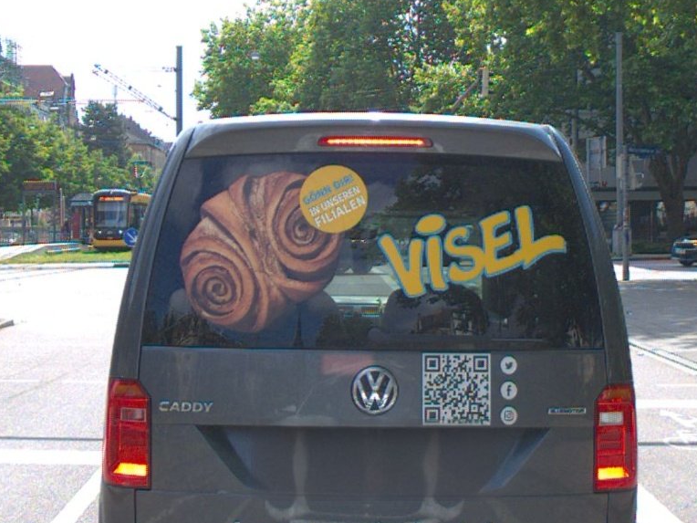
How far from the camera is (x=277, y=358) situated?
4.20 meters

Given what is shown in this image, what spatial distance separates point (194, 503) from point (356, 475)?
47 centimetres

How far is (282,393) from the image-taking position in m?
4.19

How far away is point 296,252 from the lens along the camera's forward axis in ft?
13.9

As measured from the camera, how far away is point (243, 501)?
13.7 ft

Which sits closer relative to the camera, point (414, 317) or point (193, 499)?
point (193, 499)

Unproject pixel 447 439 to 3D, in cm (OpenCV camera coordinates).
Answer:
(29, 49, 427)

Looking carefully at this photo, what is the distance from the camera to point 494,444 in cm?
425

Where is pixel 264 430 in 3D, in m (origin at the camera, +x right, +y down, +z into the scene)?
(-0.24, 0.46, 4.25)

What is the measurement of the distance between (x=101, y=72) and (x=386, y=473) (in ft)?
174

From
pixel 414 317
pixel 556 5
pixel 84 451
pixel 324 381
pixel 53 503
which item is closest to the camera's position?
pixel 324 381

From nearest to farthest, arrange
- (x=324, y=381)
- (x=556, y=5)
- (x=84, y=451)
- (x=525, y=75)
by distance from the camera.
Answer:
(x=324, y=381) < (x=84, y=451) < (x=556, y=5) < (x=525, y=75)

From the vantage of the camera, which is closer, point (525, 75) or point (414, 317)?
point (414, 317)

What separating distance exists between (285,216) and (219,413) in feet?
1.88

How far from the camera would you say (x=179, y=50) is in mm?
56263

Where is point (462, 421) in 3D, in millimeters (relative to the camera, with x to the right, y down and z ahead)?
(323, 432, 4195)

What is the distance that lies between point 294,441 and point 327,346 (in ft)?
0.94

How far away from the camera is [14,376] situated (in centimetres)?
1416

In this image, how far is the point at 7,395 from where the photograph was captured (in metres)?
12.5

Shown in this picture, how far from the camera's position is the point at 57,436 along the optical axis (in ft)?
33.7

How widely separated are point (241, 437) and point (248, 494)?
0.16m

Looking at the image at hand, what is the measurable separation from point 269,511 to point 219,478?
167 mm

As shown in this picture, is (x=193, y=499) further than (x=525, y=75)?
No
